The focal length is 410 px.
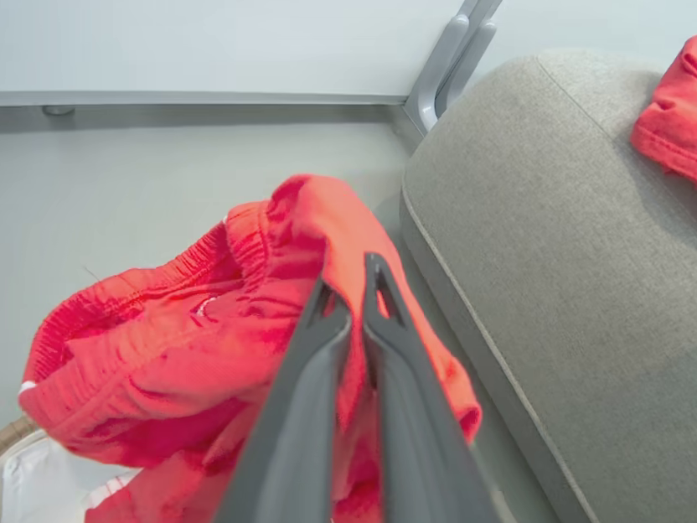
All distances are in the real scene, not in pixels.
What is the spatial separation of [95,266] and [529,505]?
56.8 cm

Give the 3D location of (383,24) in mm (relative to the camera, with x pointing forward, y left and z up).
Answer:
(577, -51, 344)

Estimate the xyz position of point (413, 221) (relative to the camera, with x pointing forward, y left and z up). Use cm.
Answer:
(51.4, -8.2, 5.0)

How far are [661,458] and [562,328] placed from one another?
0.393 feet

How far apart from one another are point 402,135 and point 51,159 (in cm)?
57.4

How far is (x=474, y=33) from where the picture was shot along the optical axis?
661 mm

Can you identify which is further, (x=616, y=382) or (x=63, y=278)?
(x=63, y=278)

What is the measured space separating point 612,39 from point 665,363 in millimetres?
835

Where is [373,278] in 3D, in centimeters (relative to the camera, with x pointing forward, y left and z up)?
(9.3, -0.6, -0.4)

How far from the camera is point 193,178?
55.6 cm

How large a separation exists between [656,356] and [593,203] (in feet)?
0.421

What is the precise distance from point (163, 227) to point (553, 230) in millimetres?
434

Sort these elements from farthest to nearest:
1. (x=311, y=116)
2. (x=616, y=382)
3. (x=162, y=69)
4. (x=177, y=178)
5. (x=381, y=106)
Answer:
(x=381, y=106) → (x=311, y=116) → (x=177, y=178) → (x=162, y=69) → (x=616, y=382)

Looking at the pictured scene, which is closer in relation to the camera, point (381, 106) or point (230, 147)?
point (230, 147)

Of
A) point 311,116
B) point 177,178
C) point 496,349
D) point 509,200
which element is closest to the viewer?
point 509,200

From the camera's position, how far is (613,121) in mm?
345

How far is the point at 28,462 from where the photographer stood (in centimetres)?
24.2

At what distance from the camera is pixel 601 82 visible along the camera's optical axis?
369 mm

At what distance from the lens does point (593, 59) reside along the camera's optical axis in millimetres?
393

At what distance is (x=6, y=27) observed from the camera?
0.377 meters

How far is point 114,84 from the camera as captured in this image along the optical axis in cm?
47.9

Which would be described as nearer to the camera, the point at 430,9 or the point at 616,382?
the point at 616,382

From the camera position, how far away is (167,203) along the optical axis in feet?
1.712
